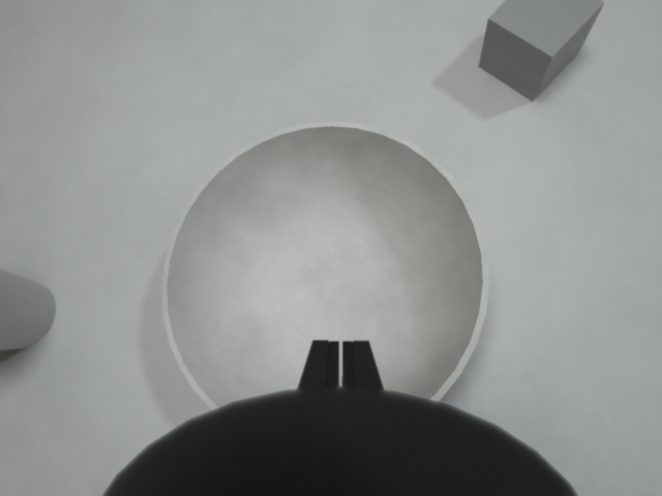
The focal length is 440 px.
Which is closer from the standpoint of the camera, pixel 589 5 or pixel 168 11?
pixel 589 5

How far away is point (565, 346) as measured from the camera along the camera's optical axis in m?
0.240

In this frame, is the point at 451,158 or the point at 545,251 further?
the point at 451,158

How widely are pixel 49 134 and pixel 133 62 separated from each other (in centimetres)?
8.8

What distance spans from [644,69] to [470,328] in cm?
20.6

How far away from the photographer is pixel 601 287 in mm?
244

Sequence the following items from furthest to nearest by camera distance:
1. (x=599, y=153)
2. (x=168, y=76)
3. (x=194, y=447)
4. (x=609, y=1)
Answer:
(x=168, y=76) → (x=609, y=1) → (x=599, y=153) → (x=194, y=447)

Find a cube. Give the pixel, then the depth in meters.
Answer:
[535,40], 0.243 meters

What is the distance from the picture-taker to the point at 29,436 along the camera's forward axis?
0.940ft

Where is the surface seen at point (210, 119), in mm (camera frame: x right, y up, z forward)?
(-88, 94, 322)

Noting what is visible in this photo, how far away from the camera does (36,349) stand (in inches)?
11.87

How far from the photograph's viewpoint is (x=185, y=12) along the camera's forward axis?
1.158ft

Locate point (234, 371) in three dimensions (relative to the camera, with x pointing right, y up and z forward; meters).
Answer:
(-0.053, -0.067, 0.241)

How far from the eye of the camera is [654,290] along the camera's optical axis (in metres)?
0.239

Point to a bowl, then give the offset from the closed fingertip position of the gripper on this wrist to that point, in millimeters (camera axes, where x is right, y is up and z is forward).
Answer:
(325,265), offset (-6, 22, 165)

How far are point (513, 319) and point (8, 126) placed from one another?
40.5 cm

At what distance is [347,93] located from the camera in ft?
1.005

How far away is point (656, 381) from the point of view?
0.748ft

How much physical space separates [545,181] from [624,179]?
0.043 m
